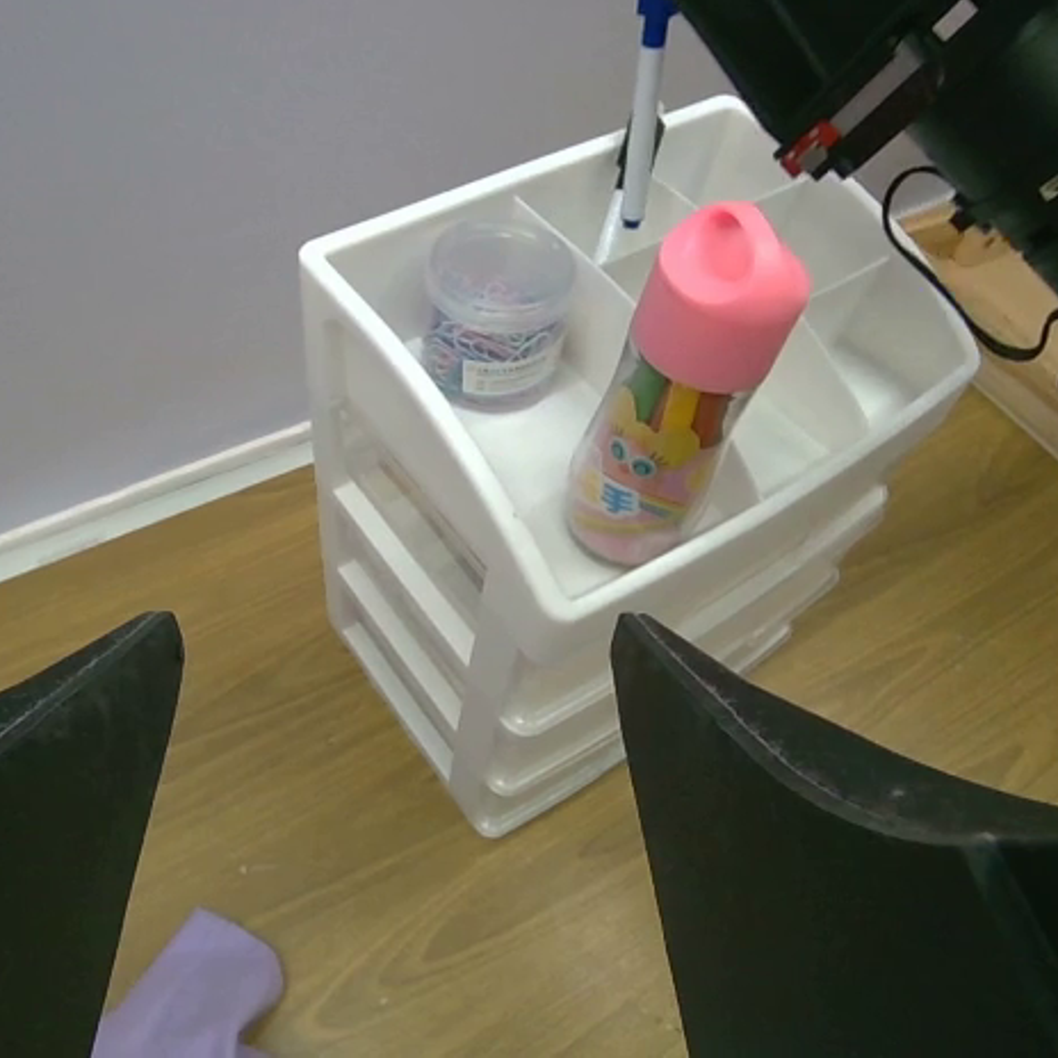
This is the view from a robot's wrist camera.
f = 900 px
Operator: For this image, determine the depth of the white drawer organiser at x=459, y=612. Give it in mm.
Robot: Roughly 378 mm.
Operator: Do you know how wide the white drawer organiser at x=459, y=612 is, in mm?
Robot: My estimate is 325 mm.
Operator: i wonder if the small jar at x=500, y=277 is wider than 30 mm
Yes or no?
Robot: Yes.
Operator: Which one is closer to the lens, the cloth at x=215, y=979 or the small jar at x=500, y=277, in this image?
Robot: That's the small jar.
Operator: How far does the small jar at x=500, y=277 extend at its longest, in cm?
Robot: It's 7.4 cm long.
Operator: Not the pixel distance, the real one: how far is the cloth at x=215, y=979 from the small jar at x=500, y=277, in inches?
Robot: Around 13.1 in, point to point.
